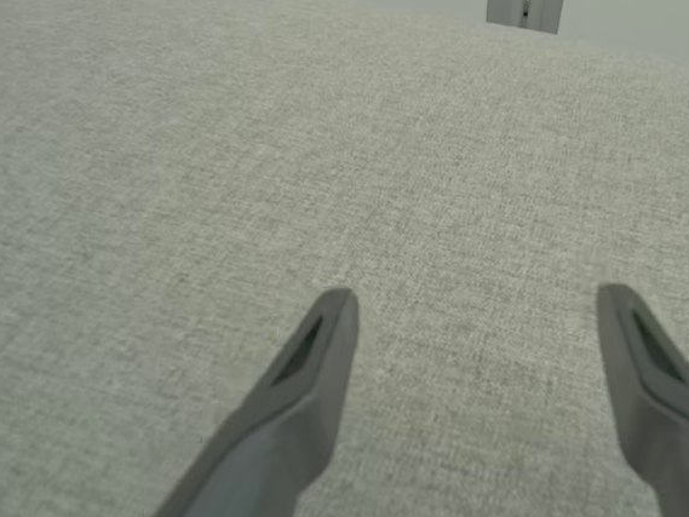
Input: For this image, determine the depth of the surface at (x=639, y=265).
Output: Around 14.3 centimeters
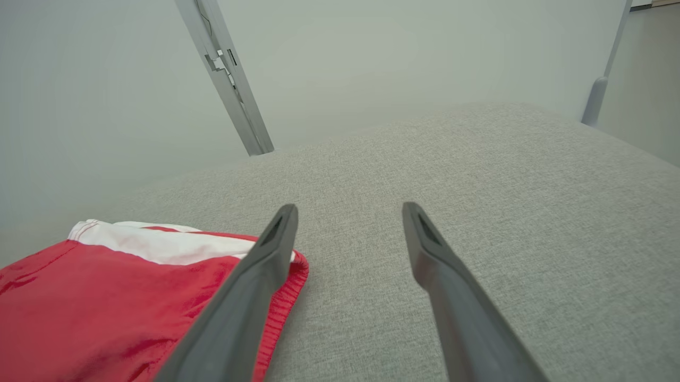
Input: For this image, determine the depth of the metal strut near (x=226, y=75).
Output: Around 61.4 centimeters
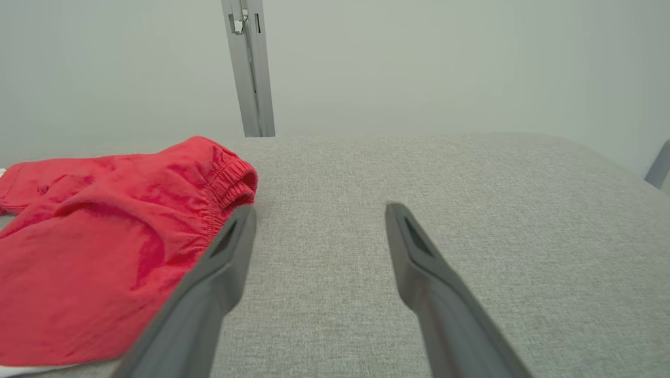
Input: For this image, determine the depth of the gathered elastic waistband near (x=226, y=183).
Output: Around 23.9 centimeters
